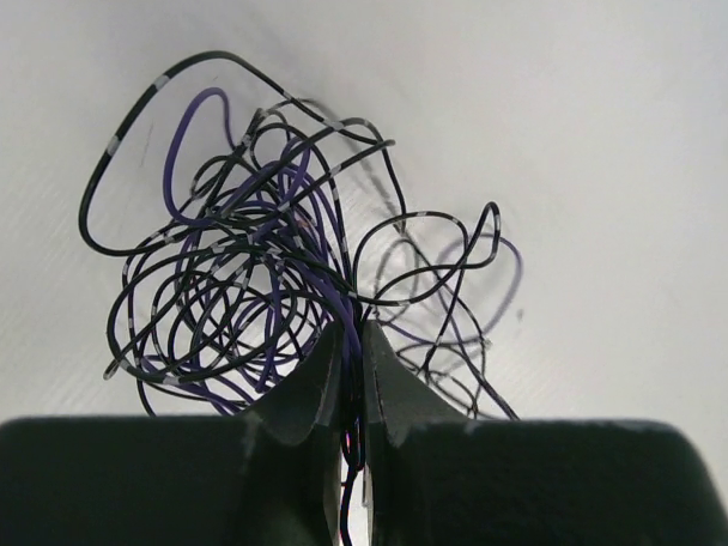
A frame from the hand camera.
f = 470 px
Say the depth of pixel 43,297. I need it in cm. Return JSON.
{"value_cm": 18.6}
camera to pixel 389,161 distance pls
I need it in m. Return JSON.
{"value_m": 0.198}
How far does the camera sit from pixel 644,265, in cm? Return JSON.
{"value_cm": 24.8}
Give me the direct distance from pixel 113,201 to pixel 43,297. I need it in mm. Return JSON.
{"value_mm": 49}
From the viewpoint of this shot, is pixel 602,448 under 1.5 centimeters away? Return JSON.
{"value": false}
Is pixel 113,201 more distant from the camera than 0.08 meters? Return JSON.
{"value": true}
